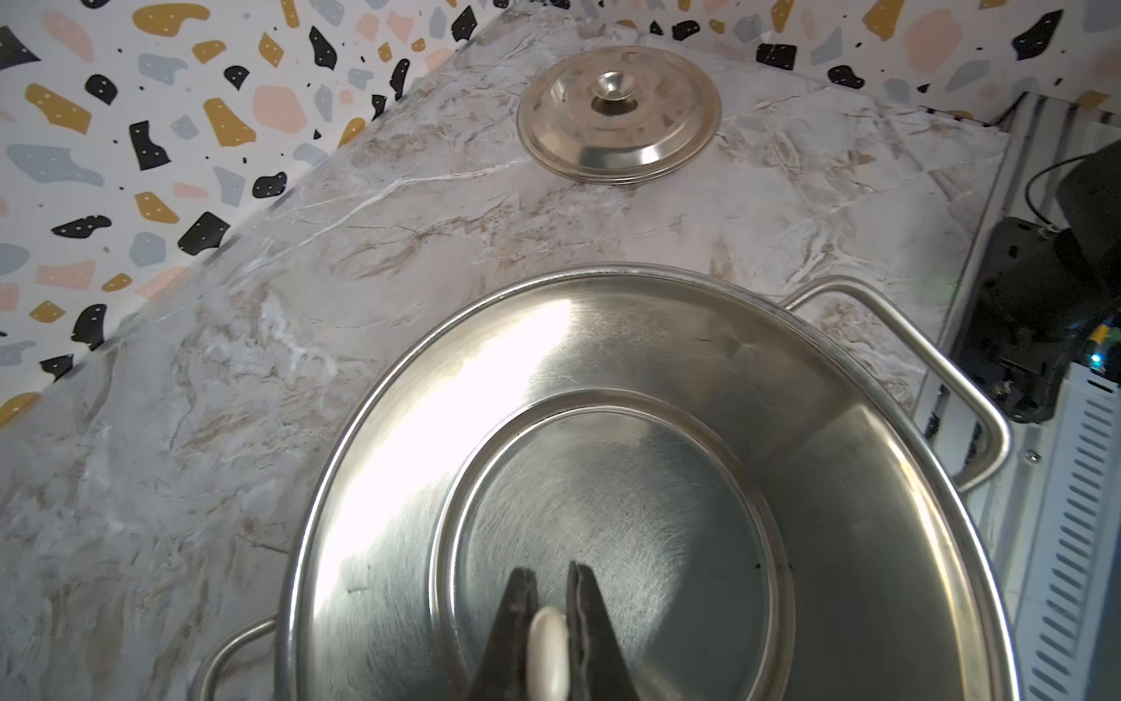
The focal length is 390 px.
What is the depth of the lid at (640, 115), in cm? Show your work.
Physical size ≈ 26.0 cm
Opposite edges: (517, 115), (720, 115)
Apparent size = 720 - 517 = 203 px
Distance from the camera = focal length × physical size / apparent size = 390 × 26.0 / 203 = 50.0 cm
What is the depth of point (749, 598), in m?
0.280
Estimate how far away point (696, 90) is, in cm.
51.2
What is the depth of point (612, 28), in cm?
60.1
